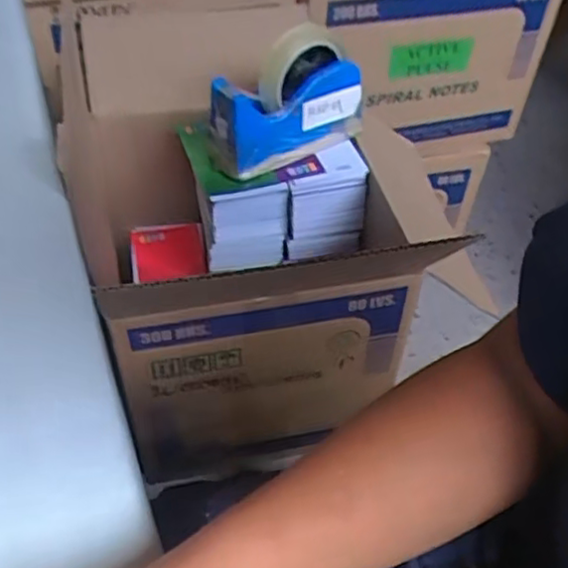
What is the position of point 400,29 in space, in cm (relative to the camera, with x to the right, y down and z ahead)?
(16.0, -34.5, 95.1)

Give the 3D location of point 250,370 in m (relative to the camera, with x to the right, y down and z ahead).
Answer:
(-0.032, 0.084, 0.652)

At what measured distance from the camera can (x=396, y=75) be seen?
1.00m

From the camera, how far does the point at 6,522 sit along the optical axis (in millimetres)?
303

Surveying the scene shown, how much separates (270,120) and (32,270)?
33.5 centimetres

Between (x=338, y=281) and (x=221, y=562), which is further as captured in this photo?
(x=338, y=281)

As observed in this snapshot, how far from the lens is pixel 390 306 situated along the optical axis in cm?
63.3

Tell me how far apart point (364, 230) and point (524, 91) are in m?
0.52

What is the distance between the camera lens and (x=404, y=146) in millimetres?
1085

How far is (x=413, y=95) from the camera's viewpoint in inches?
40.88

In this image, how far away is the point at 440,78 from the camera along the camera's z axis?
1.03 m

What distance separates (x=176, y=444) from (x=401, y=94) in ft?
2.03

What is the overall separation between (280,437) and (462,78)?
2.060 ft

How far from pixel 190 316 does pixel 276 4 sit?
1.587 ft

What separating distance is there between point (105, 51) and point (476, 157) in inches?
24.48

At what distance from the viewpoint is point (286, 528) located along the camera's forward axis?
265 mm

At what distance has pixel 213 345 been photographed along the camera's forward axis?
0.61 metres

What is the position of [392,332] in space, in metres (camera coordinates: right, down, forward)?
(0.107, 0.048, 0.665)

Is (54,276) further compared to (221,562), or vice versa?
(54,276)

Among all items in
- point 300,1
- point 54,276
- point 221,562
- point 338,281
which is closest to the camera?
point 221,562

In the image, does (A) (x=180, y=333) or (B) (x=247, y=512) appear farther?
(A) (x=180, y=333)

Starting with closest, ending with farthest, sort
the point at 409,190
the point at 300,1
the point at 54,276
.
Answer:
1. the point at 54,276
2. the point at 300,1
3. the point at 409,190

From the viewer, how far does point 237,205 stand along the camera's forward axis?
2.308 feet
